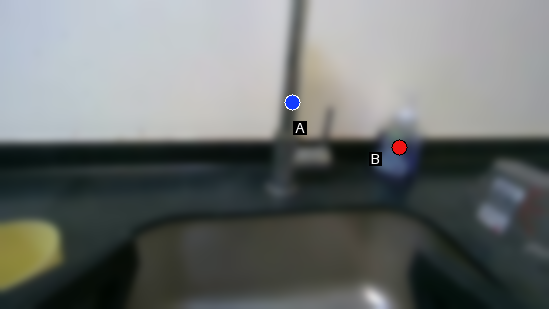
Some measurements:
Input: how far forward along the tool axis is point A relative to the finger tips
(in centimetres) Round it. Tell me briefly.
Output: 32 cm forward.
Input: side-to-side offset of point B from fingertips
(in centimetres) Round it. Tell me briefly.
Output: Something like 21 cm to the right.
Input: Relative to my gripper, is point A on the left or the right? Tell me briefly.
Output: From what I can see, right.
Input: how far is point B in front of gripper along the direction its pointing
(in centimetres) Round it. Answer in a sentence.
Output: I'd say 36 cm.
